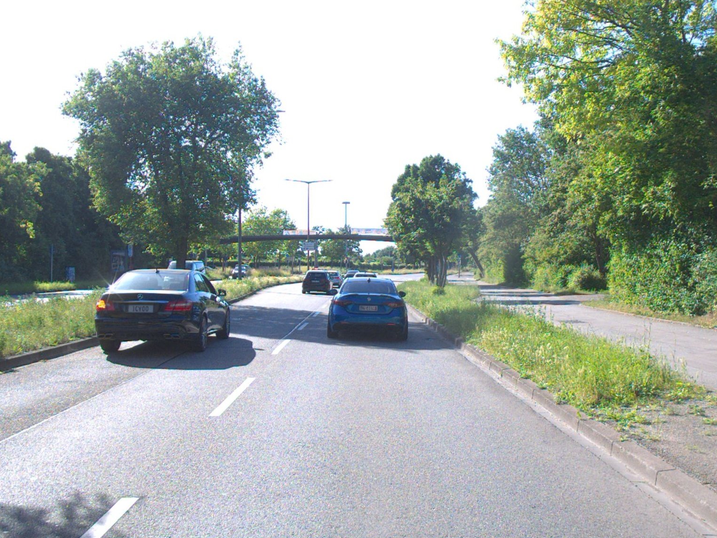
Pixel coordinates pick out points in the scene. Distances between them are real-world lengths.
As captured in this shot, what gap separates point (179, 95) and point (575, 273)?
29.2 metres

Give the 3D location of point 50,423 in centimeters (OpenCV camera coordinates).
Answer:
(-310, 148, 773)

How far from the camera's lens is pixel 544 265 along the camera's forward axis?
55.4 metres

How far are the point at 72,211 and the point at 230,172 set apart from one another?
4496 centimetres

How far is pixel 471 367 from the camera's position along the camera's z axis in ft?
42.0

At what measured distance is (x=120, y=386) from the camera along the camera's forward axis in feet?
33.0

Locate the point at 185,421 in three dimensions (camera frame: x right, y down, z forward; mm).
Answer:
(-1786, 1502, 7923)

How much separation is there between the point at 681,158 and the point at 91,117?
21.4m

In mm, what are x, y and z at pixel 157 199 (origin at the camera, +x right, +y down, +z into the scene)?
(-7342, -2434, 28083)

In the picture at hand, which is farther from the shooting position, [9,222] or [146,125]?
[9,222]

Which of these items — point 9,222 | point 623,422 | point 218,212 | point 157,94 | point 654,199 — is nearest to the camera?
point 623,422

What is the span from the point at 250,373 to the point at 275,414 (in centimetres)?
348

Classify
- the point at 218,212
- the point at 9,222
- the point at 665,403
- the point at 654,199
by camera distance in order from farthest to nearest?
1. the point at 9,222
2. the point at 218,212
3. the point at 654,199
4. the point at 665,403

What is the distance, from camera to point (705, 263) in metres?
19.5

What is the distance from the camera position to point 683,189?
17037mm

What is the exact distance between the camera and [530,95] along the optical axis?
2087 cm

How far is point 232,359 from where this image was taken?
13225 mm

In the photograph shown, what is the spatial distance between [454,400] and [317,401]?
168 centimetres

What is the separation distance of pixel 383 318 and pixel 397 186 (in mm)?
60442

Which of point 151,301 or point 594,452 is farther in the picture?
point 151,301

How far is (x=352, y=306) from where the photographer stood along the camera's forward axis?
16.7 metres

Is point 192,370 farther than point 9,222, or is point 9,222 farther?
point 9,222

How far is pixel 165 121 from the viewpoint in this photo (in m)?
28.3
